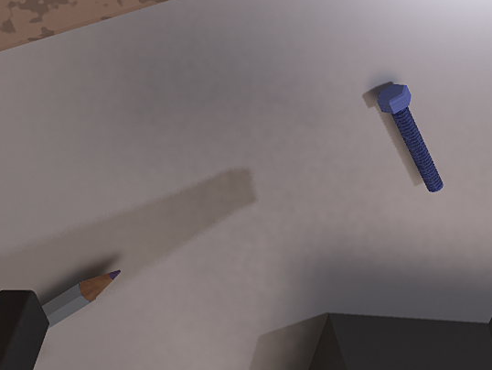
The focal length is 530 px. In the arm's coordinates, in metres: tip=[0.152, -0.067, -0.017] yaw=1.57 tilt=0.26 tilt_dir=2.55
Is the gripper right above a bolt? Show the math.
Bolt: pixel (410, 132)
Spot straight below the gripper: (238, 160)
Gap right in the image ≈ 0.057 m
Gap up in the image ≈ 0.010 m
Image right, in the arm's axes = (cos(yaw), sin(yaw)) = (cos(1.57), sin(1.57)) = (0.001, 1.000)
Image up, in the arm's axes = (-sin(yaw), cos(yaw)) = (-1.000, 0.001)
Move = gap right × image right + gap up × image up = 0.057 × (0.001, 1.000) + 0.010 × (-1.000, 0.001) = (-0.010, 0.057) m
Target = tip + move = (0.152, -0.067) + (-0.010, 0.057) = (0.142, -0.010) m
Length of the move = √((-0.010)² + 0.057²) = 0.058 m
Lined up (within 0.02 m)? 0.058 ≥ 0.02, so no
